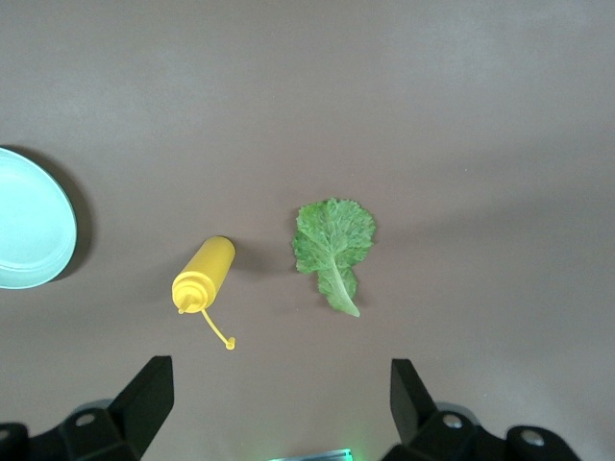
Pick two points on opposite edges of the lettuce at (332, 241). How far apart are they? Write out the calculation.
Physical span ~ 13.9 cm
Edges: (322, 294), (340, 200)
Apparent span = sqrt((340 - 322)**2 + (294 - 200)**2) = 96 px
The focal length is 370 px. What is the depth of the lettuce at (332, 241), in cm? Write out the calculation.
Distance = focal length * physical span / apparent span = 370 * 13.9 / 96 = 53.6 cm
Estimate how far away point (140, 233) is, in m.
0.525
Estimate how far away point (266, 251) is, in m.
0.537
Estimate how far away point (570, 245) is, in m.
0.543
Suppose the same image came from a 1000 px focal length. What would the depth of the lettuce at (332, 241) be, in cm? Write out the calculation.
Distance = focal length * physical span / apparent span = 1000 * 13.9 / 96 = 144.8 cm
